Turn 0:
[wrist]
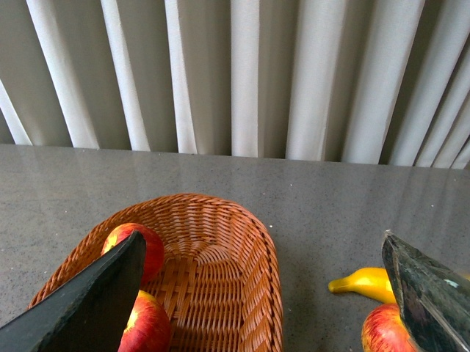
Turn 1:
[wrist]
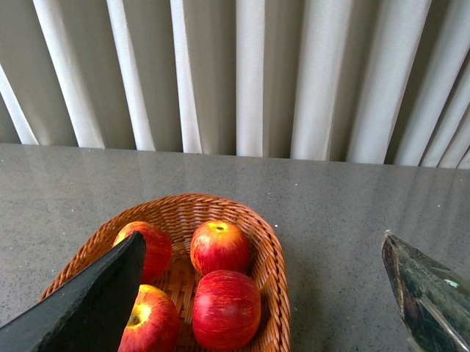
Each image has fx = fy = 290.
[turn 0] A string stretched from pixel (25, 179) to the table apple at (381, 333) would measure 0.70 m.
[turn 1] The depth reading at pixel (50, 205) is 0.54 m.
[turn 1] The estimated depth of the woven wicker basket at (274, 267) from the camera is 0.32 m.
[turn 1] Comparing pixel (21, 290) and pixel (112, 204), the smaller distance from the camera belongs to pixel (21, 290).
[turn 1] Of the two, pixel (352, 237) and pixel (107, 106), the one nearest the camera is pixel (352, 237).
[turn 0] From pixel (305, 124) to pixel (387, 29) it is 0.23 m.
